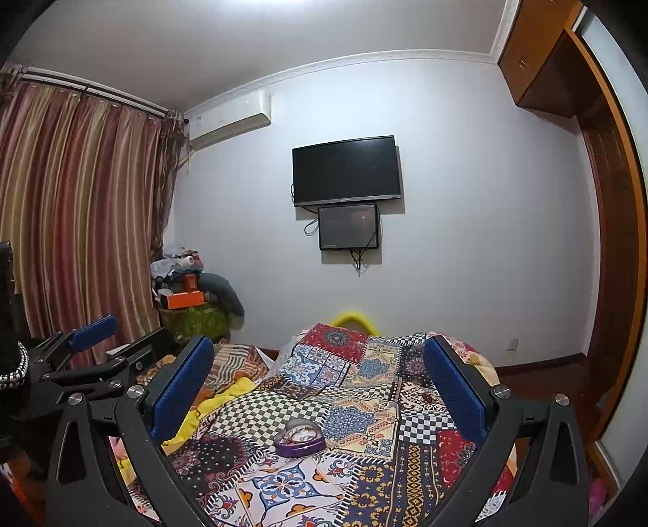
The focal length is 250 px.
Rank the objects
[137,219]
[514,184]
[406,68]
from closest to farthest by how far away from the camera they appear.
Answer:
[514,184]
[406,68]
[137,219]

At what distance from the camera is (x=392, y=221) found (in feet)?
5.142

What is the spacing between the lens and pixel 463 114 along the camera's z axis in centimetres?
130.7

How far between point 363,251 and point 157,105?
2.417 meters

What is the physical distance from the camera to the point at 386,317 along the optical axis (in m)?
1.637

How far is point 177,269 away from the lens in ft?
5.701

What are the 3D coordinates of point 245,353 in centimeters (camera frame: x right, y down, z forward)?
(-37.7, 45.4, 125.3)

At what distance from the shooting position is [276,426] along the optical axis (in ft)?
1.581

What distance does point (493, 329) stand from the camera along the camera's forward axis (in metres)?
1.389

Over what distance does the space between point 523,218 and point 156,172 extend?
3.027m

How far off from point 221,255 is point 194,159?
102.4 centimetres

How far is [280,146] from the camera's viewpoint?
1775 mm

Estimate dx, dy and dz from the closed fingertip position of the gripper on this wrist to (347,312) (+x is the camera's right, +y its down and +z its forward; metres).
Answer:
(0.219, 0.270, 1.592)

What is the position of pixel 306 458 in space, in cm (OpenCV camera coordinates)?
(-1.7, 34.4, 35.8)

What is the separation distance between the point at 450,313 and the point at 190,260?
1.962 metres

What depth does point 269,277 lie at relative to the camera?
1887mm

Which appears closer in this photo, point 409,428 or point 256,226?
point 409,428

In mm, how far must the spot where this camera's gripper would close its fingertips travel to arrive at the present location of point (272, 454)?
435

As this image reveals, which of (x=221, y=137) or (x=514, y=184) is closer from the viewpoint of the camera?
(x=514, y=184)

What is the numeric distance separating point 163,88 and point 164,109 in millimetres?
353

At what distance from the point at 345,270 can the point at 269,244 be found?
612mm

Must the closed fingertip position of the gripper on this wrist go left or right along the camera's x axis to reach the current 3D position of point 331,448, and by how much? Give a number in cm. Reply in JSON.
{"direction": "right", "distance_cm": 2.9}

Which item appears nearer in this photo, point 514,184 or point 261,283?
point 514,184

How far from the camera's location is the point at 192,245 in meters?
2.113

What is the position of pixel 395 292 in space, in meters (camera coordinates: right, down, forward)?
(0.527, 0.160, 1.603)

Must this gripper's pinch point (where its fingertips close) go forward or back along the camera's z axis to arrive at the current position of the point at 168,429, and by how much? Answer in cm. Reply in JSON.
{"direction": "back", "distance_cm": 5.8}

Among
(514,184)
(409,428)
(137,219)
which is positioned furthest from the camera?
(137,219)
